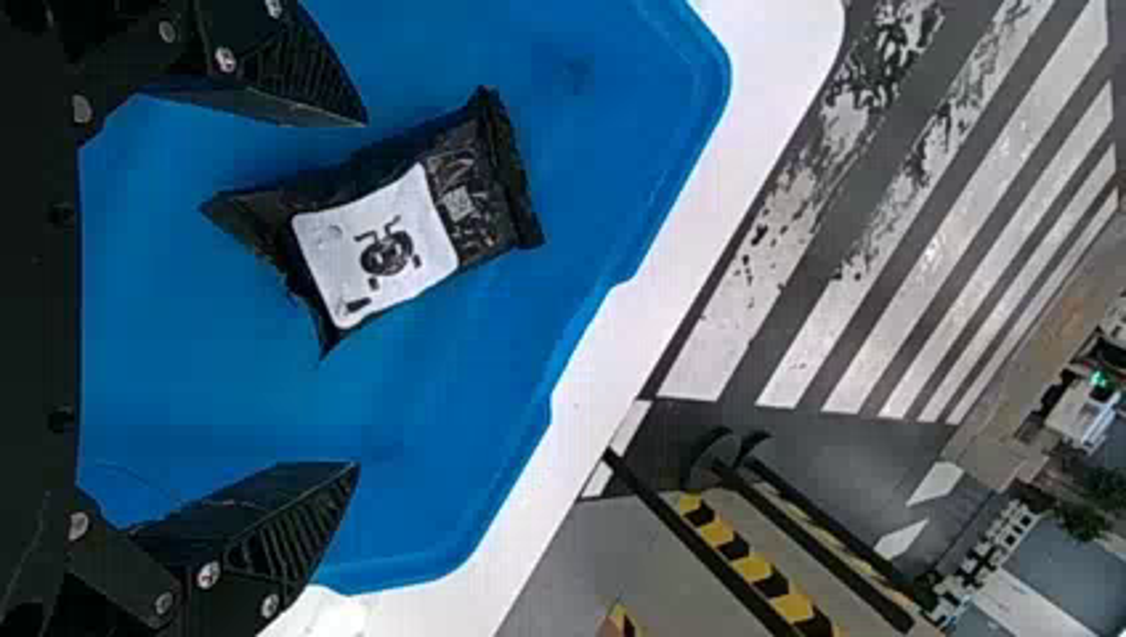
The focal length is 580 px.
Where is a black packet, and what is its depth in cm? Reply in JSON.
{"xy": [381, 224], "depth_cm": 24.4}
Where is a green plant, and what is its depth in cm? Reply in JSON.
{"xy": [1084, 524], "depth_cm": 952.8}
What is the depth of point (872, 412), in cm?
353.5
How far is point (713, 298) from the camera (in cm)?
189.9
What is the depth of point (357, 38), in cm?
23.9
